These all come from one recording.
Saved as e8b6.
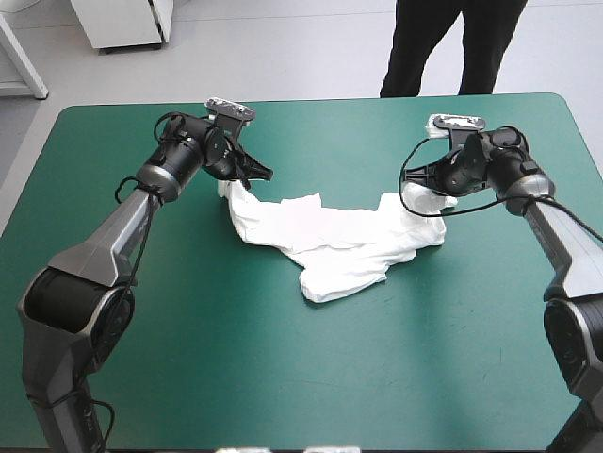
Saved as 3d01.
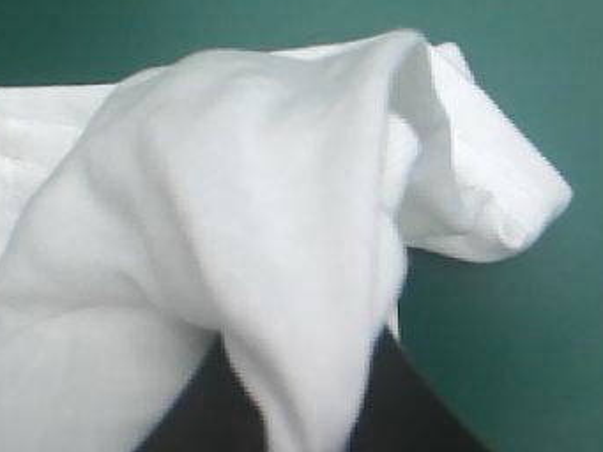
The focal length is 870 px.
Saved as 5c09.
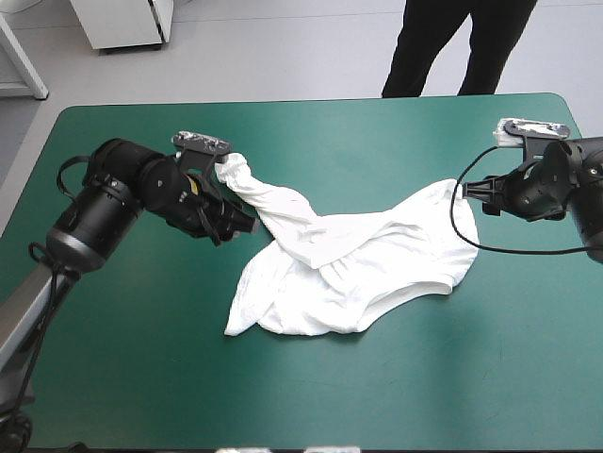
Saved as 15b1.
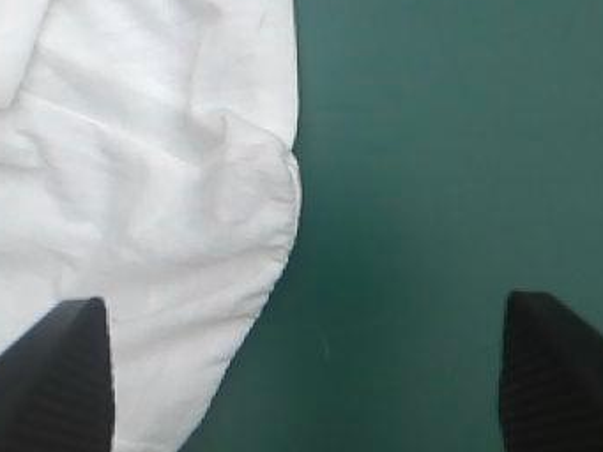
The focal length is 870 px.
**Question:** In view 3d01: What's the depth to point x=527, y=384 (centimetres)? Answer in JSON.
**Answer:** {"answer_cm": 21.3}

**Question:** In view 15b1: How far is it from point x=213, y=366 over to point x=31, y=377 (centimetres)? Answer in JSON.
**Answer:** {"answer_cm": 20.2}

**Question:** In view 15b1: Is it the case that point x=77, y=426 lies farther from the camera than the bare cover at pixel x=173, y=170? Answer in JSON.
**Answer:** {"answer": false}

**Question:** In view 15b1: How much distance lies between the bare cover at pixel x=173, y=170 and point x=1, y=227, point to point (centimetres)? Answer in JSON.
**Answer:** {"answer_cm": 6.1}

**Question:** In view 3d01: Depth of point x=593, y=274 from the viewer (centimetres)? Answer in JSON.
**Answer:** {"answer_cm": 21.3}

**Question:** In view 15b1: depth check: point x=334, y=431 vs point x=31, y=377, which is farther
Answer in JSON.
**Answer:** {"answer": "point x=334, y=431"}

